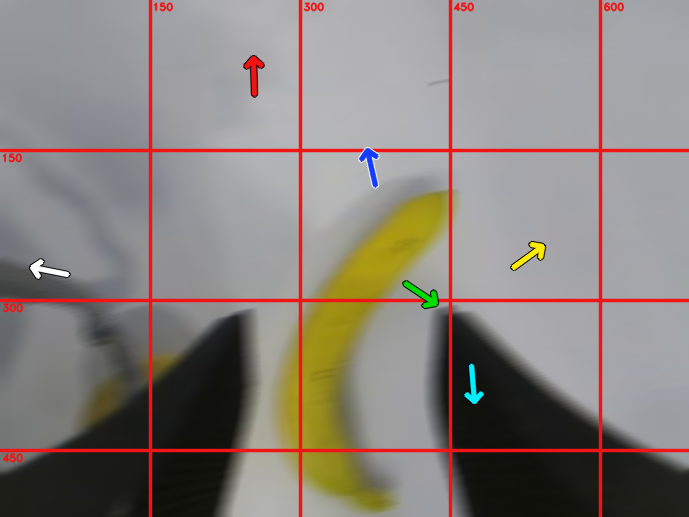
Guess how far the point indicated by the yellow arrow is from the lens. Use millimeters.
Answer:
388
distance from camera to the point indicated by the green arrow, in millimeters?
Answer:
370
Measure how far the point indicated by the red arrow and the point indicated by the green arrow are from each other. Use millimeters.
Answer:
225
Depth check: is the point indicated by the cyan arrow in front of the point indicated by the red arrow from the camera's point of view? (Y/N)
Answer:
Y.
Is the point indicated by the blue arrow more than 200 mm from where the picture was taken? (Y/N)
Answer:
Y.
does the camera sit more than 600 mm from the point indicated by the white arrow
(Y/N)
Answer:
N.
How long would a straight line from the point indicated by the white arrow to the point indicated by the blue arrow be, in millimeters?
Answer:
239
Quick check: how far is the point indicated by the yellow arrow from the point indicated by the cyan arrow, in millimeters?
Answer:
318
